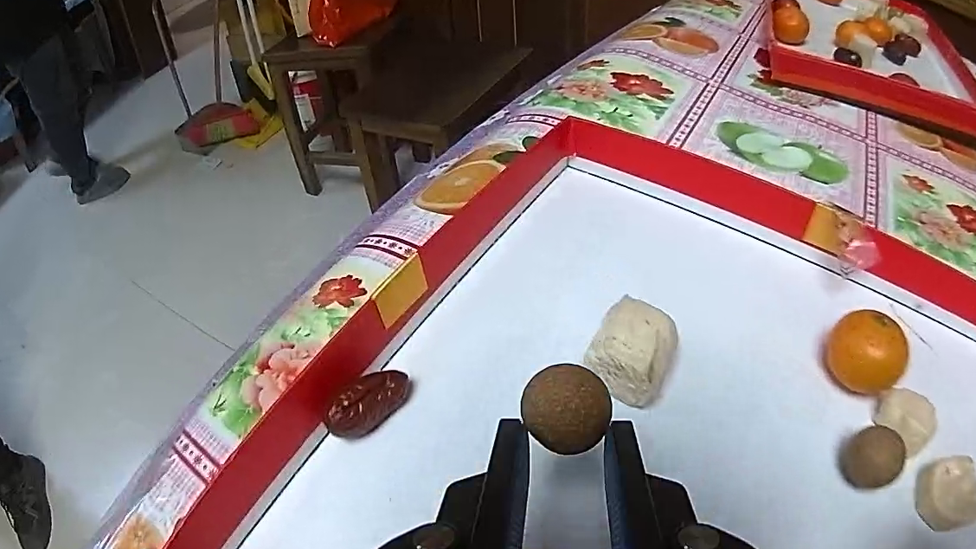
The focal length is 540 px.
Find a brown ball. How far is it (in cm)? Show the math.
Pixel: (568, 409)
Edge pixels: (534, 375), (599, 440)
Size in the image = sqrt((599 - 534)**2 + (440 - 375)**2) = 92 px
Real size ~ 2.1 cm
Distance = focal length * real size / size in the image = 540 * 2.1 / 92 = 12.3 cm
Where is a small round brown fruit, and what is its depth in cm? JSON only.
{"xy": [871, 460], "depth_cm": 14.6}
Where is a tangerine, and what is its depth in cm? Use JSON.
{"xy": [866, 346], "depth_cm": 16.9}
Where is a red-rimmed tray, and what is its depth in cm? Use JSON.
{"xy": [948, 100], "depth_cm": 31.1}
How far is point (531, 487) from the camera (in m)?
0.159
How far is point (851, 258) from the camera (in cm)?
20.8
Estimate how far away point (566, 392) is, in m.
0.119
